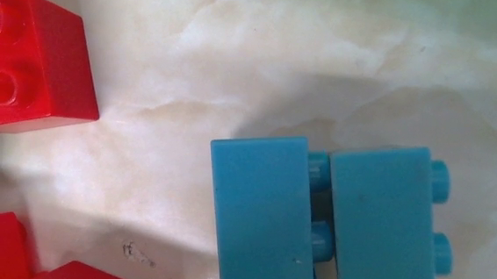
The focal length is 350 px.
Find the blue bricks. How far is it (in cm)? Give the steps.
Position in the image: (262, 256)
Opposite edges: (219, 266), (328, 260)
Size in pixels = √((328 − 219)² + (266 − 260)²) = 109 px
True size ≈ 2.3 cm
Depth = focal length × true size / size in pixels = 350 × 2.3 / 109 = 7.4 cm
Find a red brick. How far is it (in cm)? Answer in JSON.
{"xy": [39, 58], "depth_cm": 8.6}
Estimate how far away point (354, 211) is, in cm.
6.9
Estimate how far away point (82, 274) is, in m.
0.107
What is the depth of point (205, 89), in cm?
10.1
